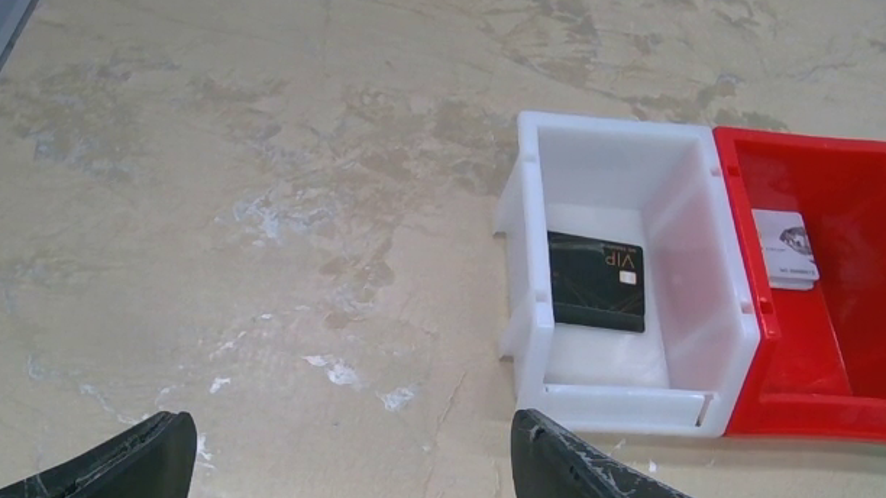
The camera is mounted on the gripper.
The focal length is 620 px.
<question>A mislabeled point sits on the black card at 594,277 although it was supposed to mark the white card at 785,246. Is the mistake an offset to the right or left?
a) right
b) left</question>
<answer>b</answer>
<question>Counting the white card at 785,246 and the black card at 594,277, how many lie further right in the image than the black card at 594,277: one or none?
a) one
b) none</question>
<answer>a</answer>
